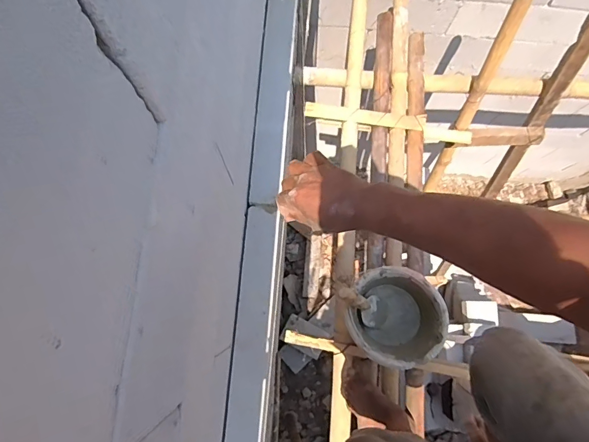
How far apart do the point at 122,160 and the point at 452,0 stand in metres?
1.78

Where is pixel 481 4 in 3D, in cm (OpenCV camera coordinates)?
(76.1, -88.1, 162.6)

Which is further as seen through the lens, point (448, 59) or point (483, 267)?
point (448, 59)

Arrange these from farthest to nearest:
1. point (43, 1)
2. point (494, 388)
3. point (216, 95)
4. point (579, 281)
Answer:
point (494, 388), point (216, 95), point (579, 281), point (43, 1)

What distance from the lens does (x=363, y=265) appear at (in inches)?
49.84

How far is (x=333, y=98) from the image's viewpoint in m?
2.38

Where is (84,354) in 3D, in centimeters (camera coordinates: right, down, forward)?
(-11.6, 7.4, 22.1)

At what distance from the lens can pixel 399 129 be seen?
4.447 feet

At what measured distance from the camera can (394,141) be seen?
1.36 metres

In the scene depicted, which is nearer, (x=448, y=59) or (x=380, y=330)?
(x=380, y=330)

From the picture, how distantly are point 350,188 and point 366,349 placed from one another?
713 millimetres

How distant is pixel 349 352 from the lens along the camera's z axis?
3.987 feet

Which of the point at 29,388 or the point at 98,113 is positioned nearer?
the point at 29,388

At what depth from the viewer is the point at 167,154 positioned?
33.2 centimetres

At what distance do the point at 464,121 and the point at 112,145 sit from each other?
162.2 cm

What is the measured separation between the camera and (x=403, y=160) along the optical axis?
4.409 ft

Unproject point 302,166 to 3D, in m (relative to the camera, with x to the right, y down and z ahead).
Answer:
(0.011, -0.069, 0.504)

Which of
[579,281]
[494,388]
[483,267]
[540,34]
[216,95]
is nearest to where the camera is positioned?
[579,281]

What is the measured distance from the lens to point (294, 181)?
498 millimetres

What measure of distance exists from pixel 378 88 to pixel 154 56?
1212 millimetres

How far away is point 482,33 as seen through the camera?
5.886 ft

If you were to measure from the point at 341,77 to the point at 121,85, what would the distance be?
1.33 metres

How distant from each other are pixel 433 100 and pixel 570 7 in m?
0.81
